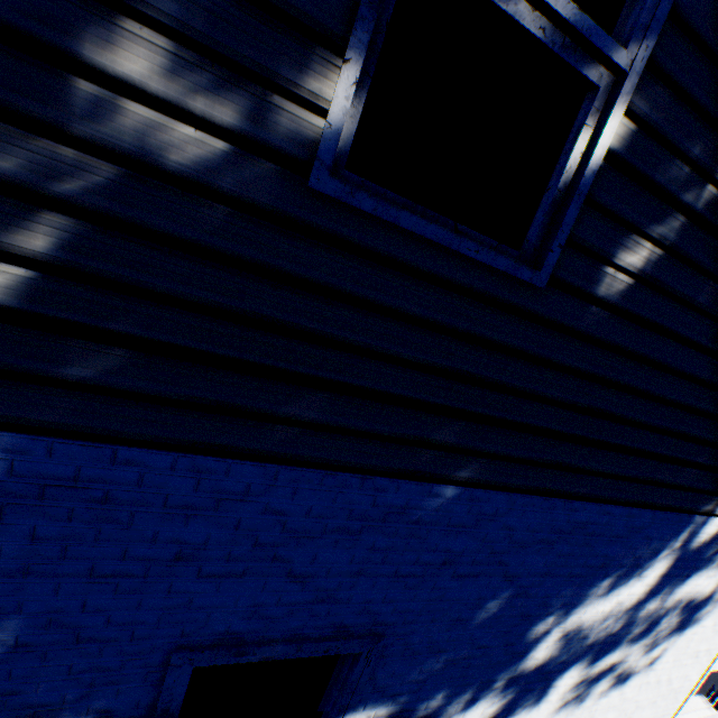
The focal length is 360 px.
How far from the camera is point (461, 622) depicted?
2.08 m

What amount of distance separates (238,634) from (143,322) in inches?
56.4

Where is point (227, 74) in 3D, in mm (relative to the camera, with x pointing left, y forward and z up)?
(356, 969, 768)

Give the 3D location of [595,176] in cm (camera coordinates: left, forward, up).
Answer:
(-93, 142, 72)

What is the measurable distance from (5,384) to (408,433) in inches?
53.3

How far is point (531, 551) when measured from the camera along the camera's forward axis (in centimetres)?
207

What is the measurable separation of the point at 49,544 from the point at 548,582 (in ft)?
8.37

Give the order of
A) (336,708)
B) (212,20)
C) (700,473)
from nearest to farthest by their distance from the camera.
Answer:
1. (212,20)
2. (336,708)
3. (700,473)

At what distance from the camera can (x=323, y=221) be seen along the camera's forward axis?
1.16 meters

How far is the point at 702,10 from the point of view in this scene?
1.33 m

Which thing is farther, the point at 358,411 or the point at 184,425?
the point at 358,411

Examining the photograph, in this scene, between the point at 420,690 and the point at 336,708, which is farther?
the point at 420,690

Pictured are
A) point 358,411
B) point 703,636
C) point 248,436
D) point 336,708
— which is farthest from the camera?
point 703,636

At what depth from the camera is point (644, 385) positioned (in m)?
1.91

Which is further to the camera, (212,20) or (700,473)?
(700,473)

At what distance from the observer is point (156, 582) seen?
1.39 meters

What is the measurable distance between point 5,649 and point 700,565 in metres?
4.26

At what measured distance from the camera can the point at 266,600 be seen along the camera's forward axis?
1.58 metres

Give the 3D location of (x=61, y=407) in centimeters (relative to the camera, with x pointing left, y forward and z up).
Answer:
(91, 110, -15)

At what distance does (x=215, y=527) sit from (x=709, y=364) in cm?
268

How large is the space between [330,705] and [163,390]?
2.33m

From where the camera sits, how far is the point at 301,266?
118cm

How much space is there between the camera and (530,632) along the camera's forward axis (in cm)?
234
